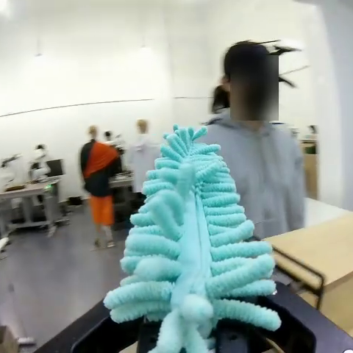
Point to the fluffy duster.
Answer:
(190, 243)

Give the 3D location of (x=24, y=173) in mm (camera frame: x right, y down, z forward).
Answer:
(-3163, -79, 4939)

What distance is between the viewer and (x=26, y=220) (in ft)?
13.563

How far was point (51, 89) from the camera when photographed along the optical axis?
5.154 metres

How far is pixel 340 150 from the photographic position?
1772 mm

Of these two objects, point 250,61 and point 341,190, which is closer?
point 250,61

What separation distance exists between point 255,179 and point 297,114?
317.3 cm

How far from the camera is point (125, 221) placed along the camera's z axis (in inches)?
170.67

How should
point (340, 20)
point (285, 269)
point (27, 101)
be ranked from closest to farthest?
point (285, 269) → point (340, 20) → point (27, 101)

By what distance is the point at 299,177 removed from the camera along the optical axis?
0.870 metres

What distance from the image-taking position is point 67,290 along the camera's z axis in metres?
2.361

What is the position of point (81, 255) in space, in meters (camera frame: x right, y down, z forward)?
(-1.226, 1.017, 3.183)

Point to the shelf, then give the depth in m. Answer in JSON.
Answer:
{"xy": [341, 257], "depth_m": 0.372}

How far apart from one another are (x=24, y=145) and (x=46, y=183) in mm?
1723

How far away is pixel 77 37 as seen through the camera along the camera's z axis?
16.743 ft

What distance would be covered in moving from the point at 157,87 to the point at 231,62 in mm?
5464

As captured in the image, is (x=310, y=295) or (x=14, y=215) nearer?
(x=310, y=295)

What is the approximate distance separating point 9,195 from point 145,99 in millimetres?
3584

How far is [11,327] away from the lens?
169.3 cm
